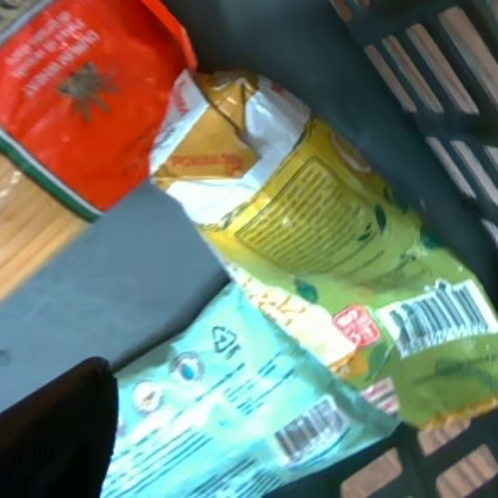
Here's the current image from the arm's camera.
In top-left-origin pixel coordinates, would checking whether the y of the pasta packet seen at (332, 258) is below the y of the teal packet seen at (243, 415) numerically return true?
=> Yes.
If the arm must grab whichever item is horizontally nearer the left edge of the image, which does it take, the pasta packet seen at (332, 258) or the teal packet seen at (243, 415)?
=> The teal packet.
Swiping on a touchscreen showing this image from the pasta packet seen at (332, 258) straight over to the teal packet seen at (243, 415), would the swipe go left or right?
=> Left.
